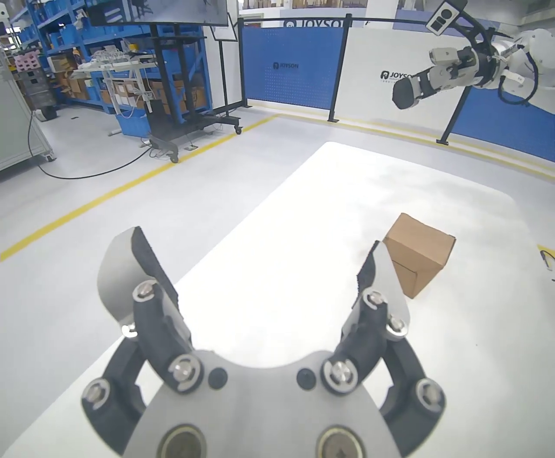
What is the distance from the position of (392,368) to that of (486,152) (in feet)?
11.622

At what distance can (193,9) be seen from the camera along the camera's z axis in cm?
169.5

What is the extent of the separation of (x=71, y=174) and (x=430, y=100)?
3.891 m

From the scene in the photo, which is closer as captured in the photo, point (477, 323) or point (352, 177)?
point (477, 323)

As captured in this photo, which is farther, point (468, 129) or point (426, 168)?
point (468, 129)

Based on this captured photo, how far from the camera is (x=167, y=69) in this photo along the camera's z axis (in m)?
2.015

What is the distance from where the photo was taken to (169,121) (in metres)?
2.100

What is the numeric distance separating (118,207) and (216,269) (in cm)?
151.6

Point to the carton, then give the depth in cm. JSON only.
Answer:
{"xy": [420, 252], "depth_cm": 27.5}

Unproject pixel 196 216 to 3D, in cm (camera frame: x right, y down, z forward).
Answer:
(-46.3, -11.2, 140.0)

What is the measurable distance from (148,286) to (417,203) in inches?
23.73

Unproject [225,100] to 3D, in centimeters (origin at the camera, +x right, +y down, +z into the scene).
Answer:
(-59.5, -196.8, 303.6)

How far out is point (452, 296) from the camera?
316 mm

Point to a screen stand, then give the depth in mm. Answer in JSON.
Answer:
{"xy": [185, 77], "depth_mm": 2101}

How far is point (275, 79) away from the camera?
3.066 meters

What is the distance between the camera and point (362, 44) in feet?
7.499

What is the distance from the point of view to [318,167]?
0.613 m

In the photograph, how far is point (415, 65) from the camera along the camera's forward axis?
2142mm

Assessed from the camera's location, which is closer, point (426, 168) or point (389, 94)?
point (426, 168)
